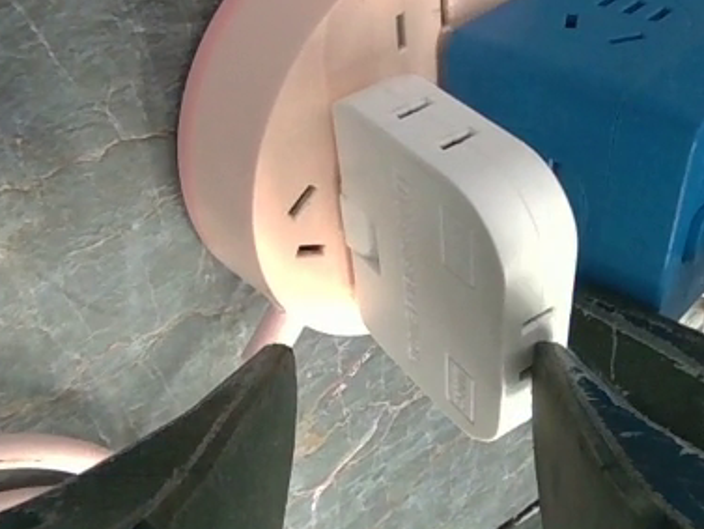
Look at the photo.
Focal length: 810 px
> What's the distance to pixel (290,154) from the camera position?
The camera depth at pixel (290,154) is 15.9cm.
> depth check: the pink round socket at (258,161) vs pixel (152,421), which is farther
Between the pink round socket at (258,161) and pixel (152,421), the one lying at greater depth is pixel (152,421).
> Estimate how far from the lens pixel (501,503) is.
The distance between the lens and pixel (501,503) is 41.0cm.
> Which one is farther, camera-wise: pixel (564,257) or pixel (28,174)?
Of pixel (564,257) and pixel (28,174), the one farther from the camera is pixel (28,174).
